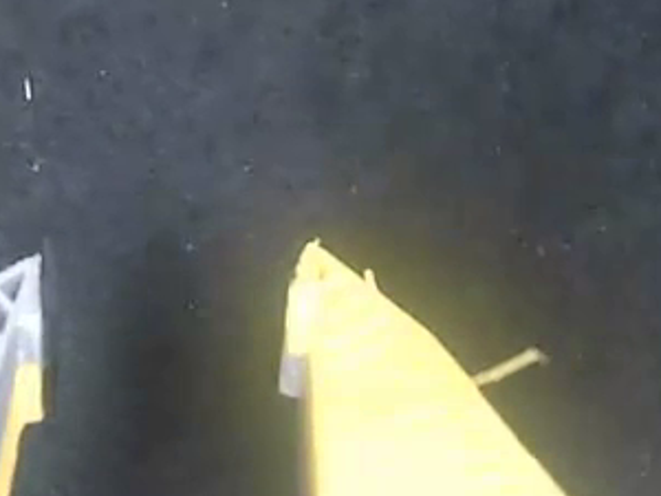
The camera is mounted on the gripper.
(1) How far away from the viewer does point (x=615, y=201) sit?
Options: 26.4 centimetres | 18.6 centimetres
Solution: 18.6 centimetres
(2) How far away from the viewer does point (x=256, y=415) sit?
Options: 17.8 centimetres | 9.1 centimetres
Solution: 17.8 centimetres
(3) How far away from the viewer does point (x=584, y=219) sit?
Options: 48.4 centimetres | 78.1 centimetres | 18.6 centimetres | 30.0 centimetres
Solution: 18.6 centimetres
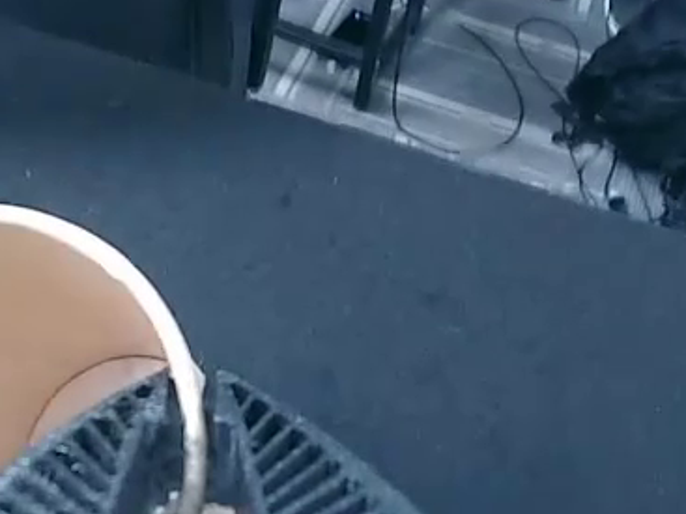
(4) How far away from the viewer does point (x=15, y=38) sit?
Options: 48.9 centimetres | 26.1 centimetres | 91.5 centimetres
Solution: 48.9 centimetres
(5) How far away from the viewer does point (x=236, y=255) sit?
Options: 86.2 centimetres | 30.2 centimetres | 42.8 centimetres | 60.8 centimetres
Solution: 42.8 centimetres
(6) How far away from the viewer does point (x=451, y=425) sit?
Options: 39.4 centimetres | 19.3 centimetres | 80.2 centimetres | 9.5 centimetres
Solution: 39.4 centimetres
